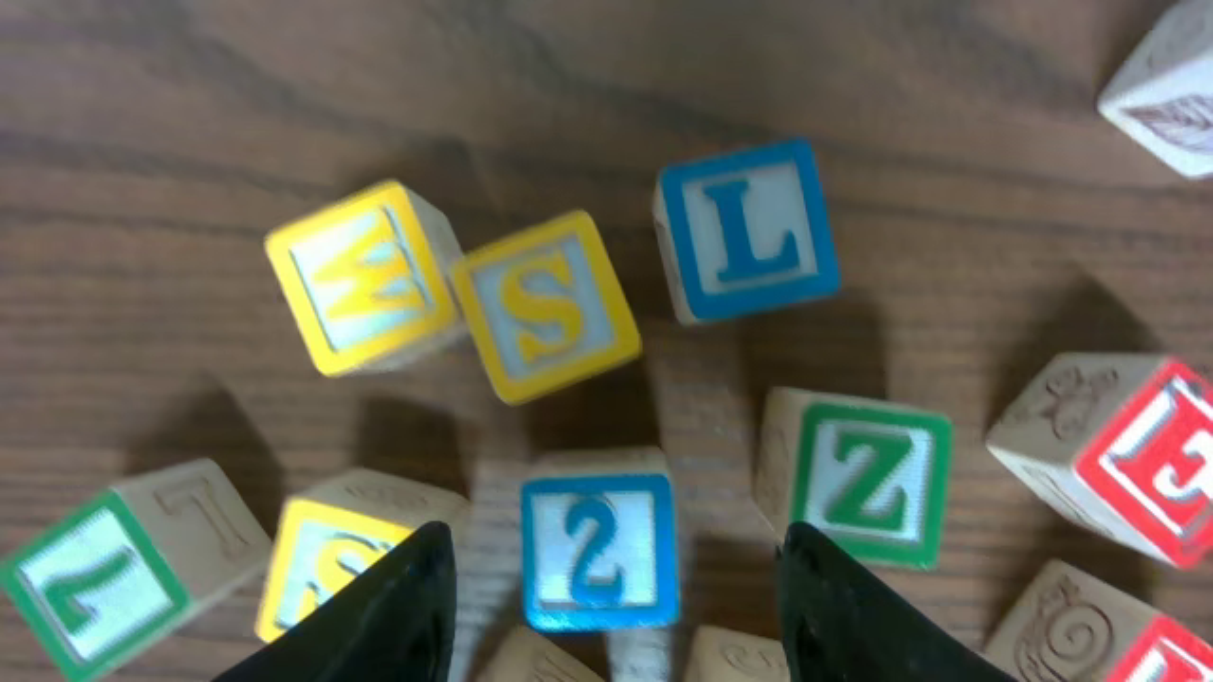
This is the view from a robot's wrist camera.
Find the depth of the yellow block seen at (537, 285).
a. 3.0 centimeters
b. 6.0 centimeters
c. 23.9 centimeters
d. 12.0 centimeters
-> d
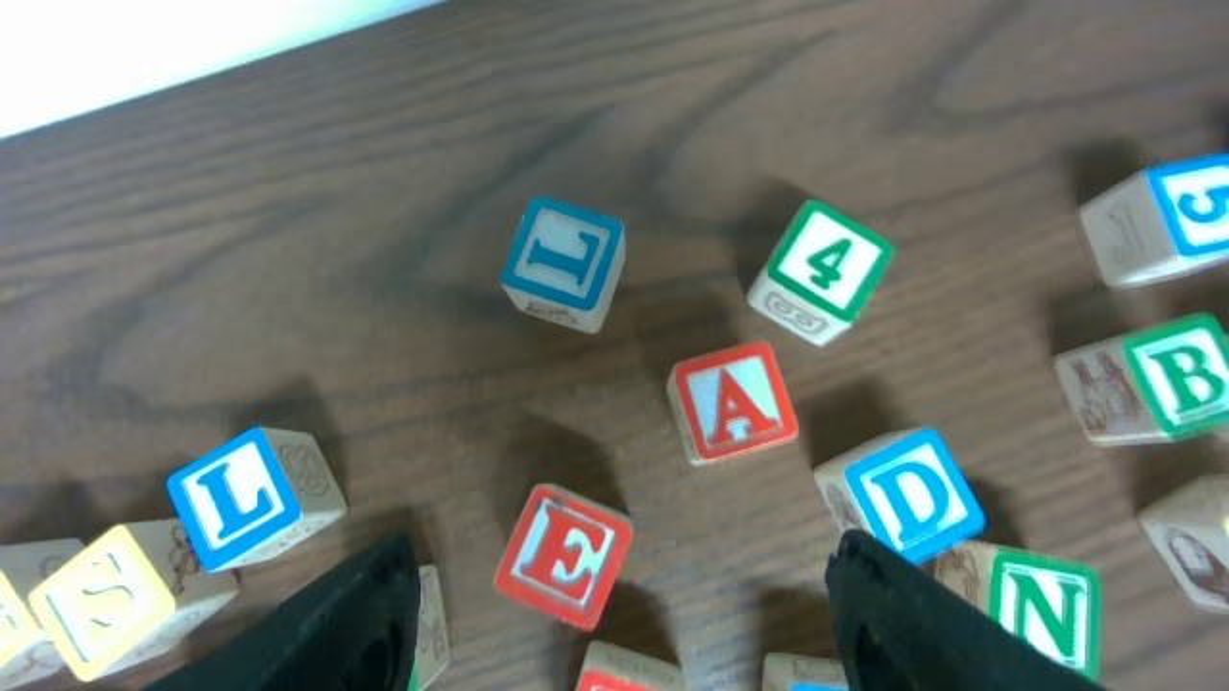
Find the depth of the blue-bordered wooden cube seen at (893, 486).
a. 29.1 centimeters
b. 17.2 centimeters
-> b
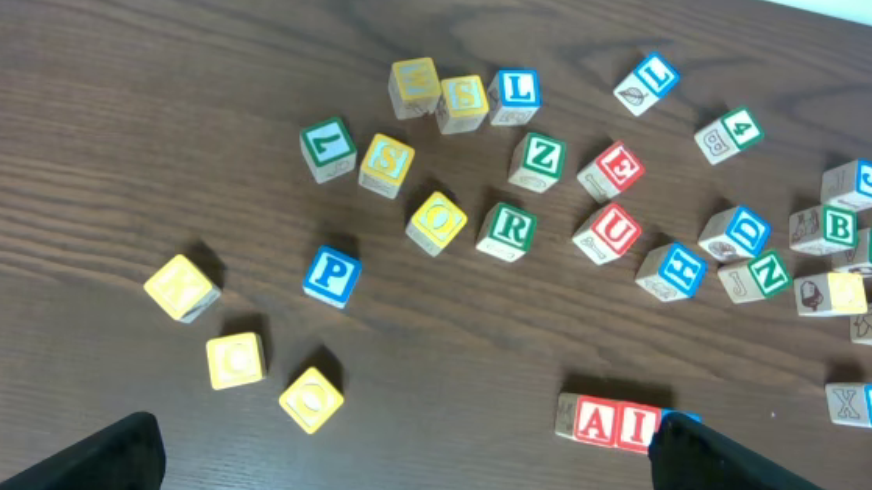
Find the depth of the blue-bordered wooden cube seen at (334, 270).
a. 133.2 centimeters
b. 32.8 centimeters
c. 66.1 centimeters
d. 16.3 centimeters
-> b
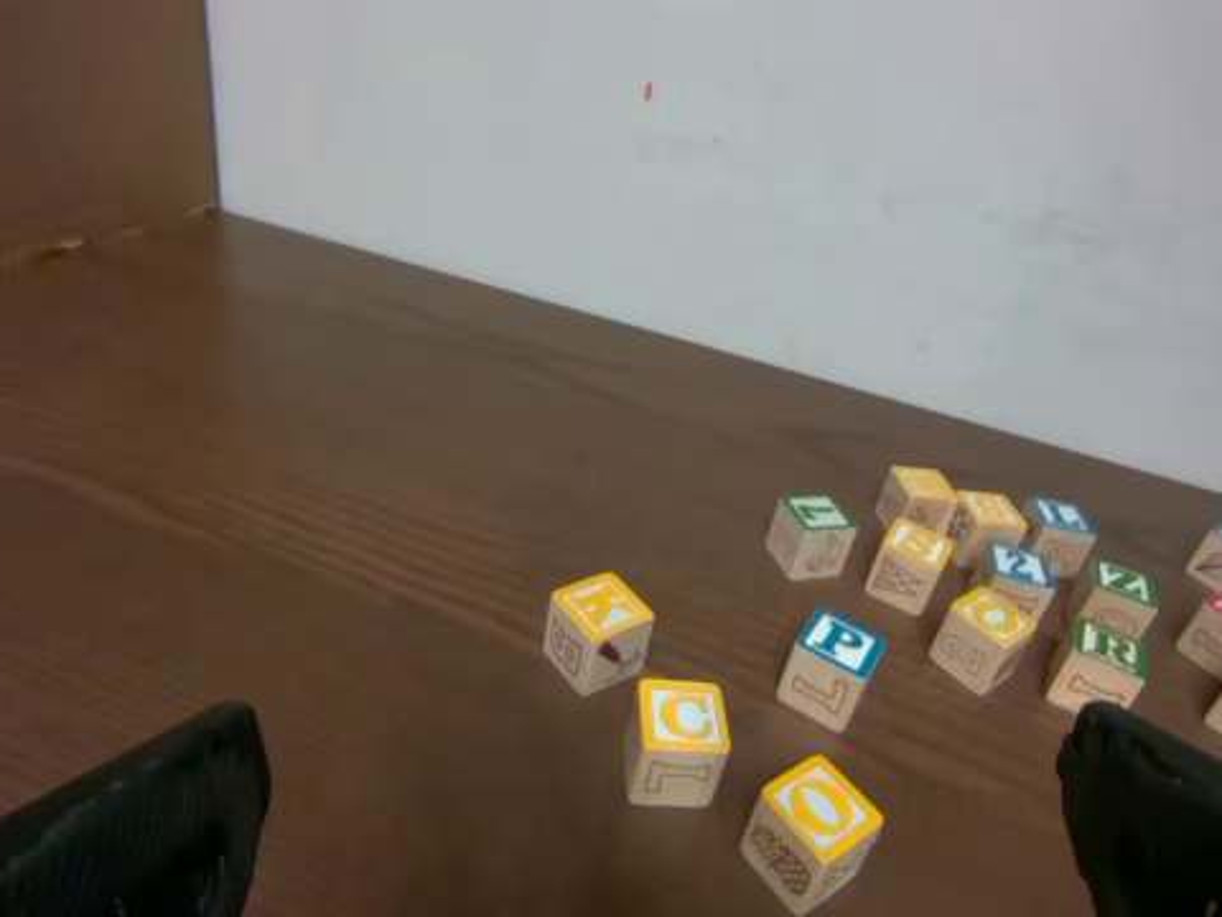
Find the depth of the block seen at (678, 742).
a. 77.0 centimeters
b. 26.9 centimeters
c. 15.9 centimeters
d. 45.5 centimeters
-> b
